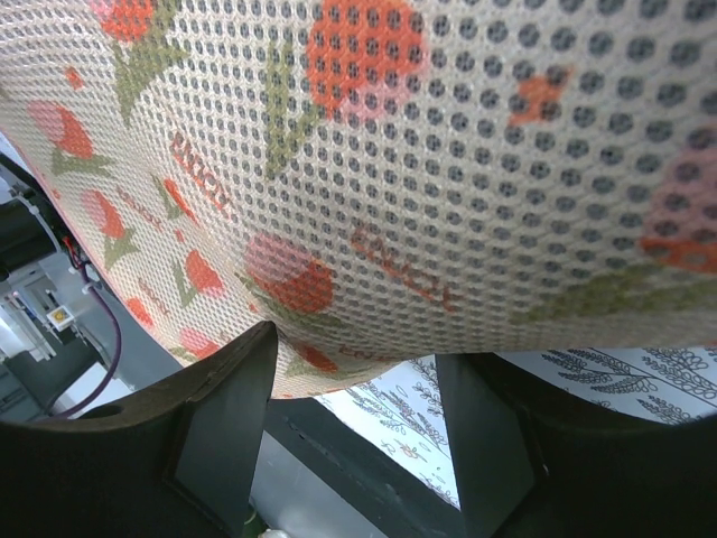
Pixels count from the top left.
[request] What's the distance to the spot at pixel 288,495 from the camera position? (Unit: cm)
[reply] About 46.5 centimetres.
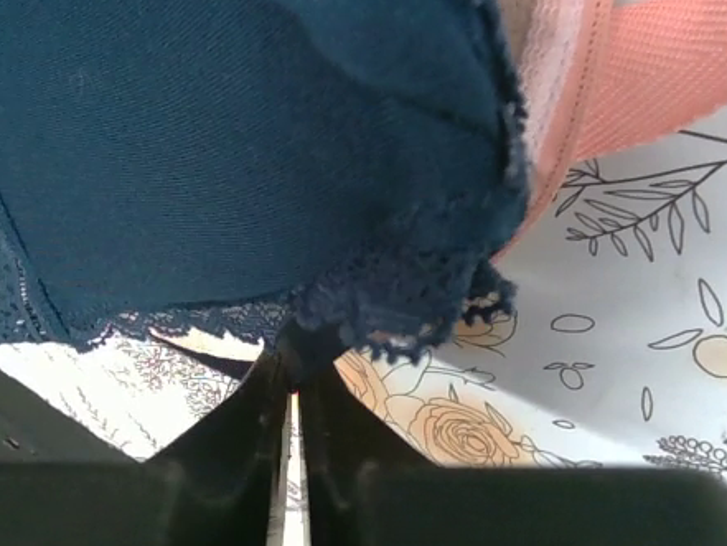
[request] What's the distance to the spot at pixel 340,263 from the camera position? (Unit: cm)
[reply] About 10.4 centimetres.
